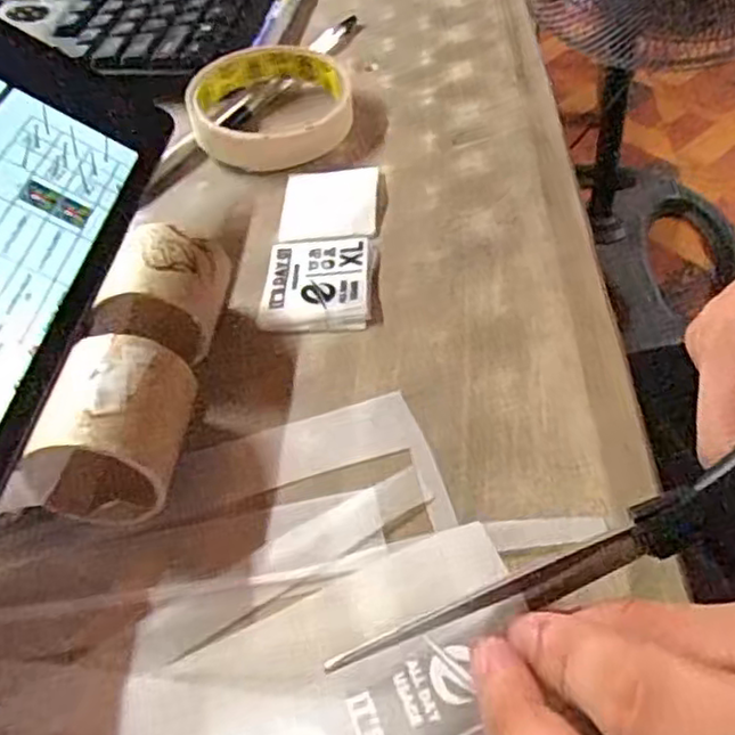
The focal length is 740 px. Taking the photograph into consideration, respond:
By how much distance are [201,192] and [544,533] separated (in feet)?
0.77

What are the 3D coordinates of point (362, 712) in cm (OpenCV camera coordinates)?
(-0.1, 8.3, 20.0)

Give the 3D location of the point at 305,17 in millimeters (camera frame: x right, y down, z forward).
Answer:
(-42, -240, 474)

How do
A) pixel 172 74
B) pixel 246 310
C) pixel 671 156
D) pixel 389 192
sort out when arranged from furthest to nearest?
pixel 671 156, pixel 172 74, pixel 389 192, pixel 246 310

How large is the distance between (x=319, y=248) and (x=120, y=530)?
0.451ft

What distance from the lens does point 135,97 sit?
406mm

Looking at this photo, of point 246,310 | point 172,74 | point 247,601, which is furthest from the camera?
point 172,74

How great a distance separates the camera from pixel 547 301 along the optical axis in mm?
286

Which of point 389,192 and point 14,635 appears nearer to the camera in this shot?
point 14,635

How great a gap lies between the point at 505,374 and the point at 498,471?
0.04 m

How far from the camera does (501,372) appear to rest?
10.48 inches

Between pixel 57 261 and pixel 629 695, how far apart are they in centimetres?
21.9

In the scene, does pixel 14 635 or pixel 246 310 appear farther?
pixel 246 310

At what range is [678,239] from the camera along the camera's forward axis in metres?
1.35

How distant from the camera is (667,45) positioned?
2.821 ft

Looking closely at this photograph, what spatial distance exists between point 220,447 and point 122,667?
0.07 metres

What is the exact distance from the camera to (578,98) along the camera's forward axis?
69.81 inches

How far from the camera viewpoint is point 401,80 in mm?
407

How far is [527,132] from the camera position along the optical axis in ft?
1.16

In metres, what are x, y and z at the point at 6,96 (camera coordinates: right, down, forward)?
(-0.147, -0.111, 0.285)

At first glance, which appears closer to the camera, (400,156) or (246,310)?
(246,310)

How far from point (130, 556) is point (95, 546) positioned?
0.53 inches

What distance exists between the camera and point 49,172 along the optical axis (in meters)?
0.28
